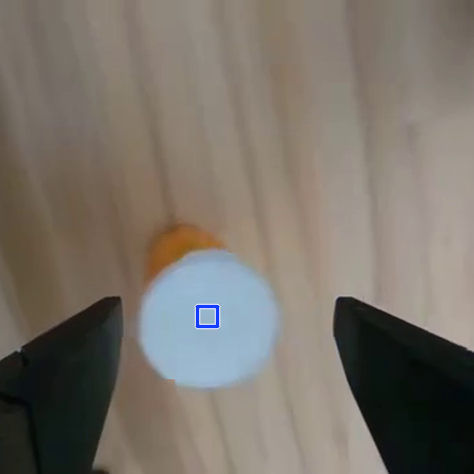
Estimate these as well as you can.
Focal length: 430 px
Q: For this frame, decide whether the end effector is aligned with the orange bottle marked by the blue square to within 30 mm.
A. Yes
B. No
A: A
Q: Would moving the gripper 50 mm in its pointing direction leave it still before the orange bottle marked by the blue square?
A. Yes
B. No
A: B
